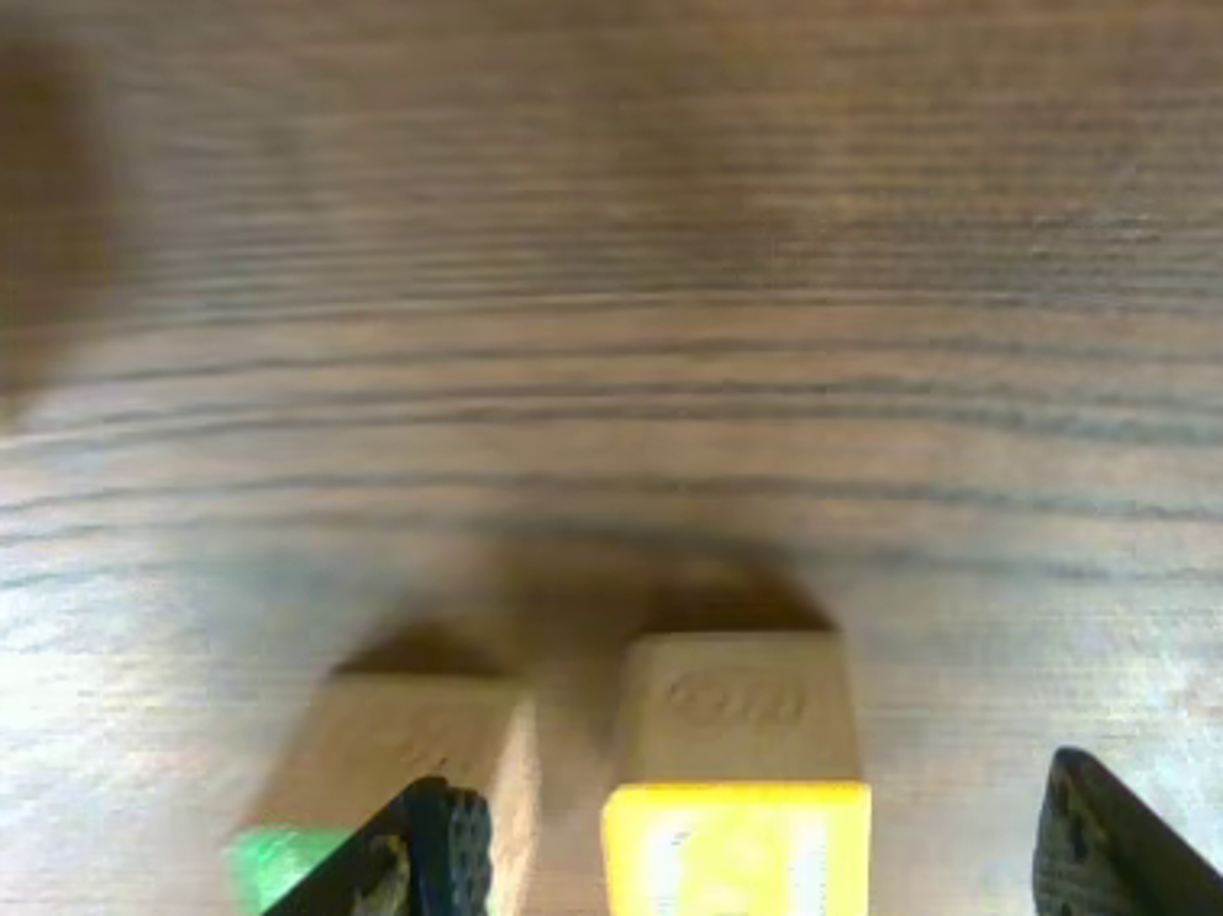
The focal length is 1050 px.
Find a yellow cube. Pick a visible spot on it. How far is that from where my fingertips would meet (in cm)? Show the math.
Where the fingertips would meet: at (713, 834), depth ≈ 9.5 cm
Yellow cube: at (740, 804), depth ≈ 12.3 cm
Ahead = object depth − fingertip depth = 12.3 − 9.5 = 2.8 cm
Right of the fingertips ≈ 0.3 cm
Down from the fingertips ≈ 0.6 cm
Straight-line distance = √(ahead² + right² + down²) = √(2.8² + 0.3² + 0.6²) = 2.9 cm
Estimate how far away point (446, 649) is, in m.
0.153
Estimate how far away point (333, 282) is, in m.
0.130
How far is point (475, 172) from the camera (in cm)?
12.3
